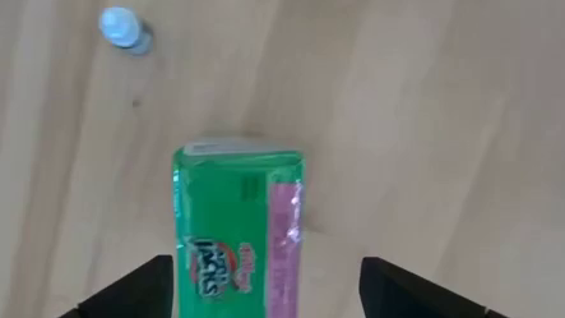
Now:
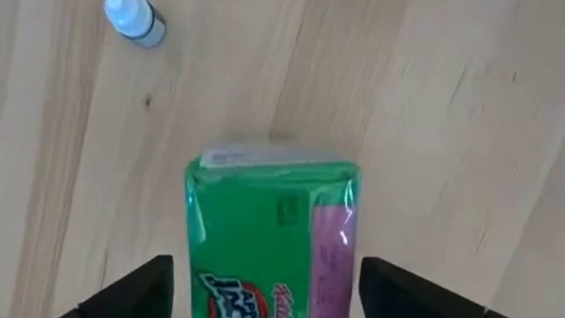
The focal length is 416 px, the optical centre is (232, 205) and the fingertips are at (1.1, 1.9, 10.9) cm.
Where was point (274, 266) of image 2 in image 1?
[240, 230]
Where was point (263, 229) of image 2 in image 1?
[231, 201]
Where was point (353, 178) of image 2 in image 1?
[300, 162]
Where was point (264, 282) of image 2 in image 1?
[232, 242]
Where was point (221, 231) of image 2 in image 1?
[200, 204]
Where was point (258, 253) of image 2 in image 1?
[228, 220]
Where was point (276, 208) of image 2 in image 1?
[241, 186]
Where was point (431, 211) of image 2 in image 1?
[381, 197]
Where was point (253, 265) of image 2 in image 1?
[224, 229]
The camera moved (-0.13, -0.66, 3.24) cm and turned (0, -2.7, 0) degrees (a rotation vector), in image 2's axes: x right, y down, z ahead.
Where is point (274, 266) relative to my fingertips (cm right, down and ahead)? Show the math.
In image 1: (240, 230)
Lens distortion: small
Corrected for the turn = (240, 230) rotated by (0, 2.7, 0) degrees = (260, 230)
Parallax in y = 230 − 266 = -36 px
Pixels from centre = 230 − 205 = 25 px
Depth = (focal length × move down − pixels from centre × move ahead) ÷ parallax = (416 × (-0.66) − 25 × 3.24) ÷ (-36) = (-274.56 − 81) ÷ (-36) = -355.56 ÷ (-36) = 9.9 cm
Right of the camera = (x − centre x) × depth ÷ focal length = (274 − 232) × 9.9 ÷ 416 = 1.0 cm
Down from the camera = (y − centre y) × depth ÷ focal length = (266 − 205) × 9.9 ÷ 416 = 1.5 cm
From the fingertips = (right, down, depth) − fingertips = (1.0, 1.5, 9.9) − (1.1, 1.9, 10.9) = (-0.1, -0.4, -1.0) cm
Between the fingers? yes
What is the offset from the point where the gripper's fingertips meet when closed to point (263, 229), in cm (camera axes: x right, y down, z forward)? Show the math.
In image 1: (231, 201)
Lens distortion: small
Corrected for the turn = (231, 201) rotated by (0, 2.7, 0) degrees = (251, 201)
Parallax in y = 201 − 229 = -28 px
Pixels from centre = 201 − 205 = -4 px
Depth = (focal length × move down − pixels from centre × move ahead) ÷ parallax = (416 × (-0.66) − (-4) × 3.24) ÷ (-28) = (-274.56 − (-12.96)) ÷ (-28) = -261.6 ÷ (-28) = 9.3 cm
Right of the camera = (x − centre x) × depth ÷ focal length = (263 − 232) × 9.3 ÷ 416 = 0.7 cm
Down from the camera = (y − centre y) × depth ÷ focal length = (229 − 205) × 9.3 ÷ 416 = 0.5 cm
From the fingertips = (right, down, depth) − fingertips = (0.7, 0.5, 9.3) − (1.1, 1.9, 10.9) = (-0.4, -1.4, -1.6) cm
Between the fingers? maybe
